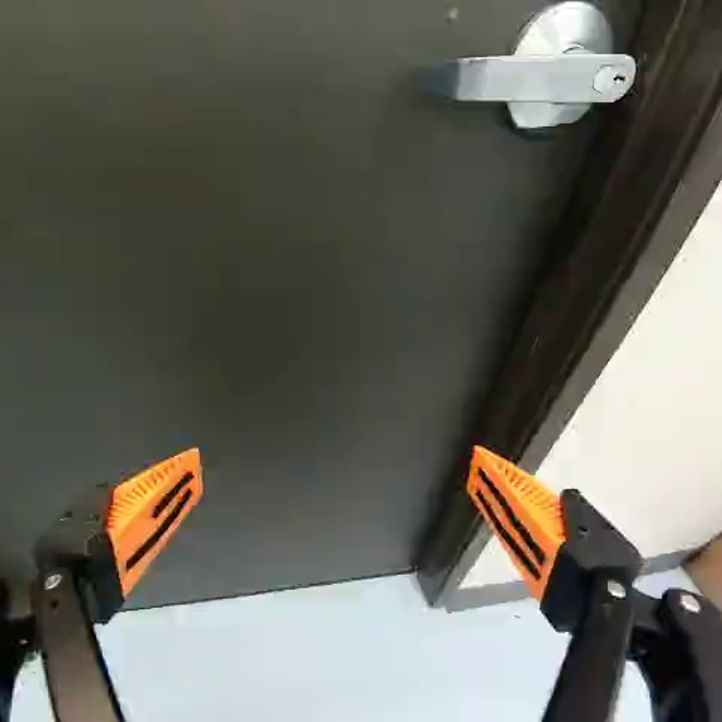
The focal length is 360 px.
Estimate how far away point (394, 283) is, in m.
0.385
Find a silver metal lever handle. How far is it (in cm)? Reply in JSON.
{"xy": [572, 75], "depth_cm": 22.8}
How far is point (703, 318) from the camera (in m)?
0.376
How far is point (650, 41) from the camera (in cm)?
25.8
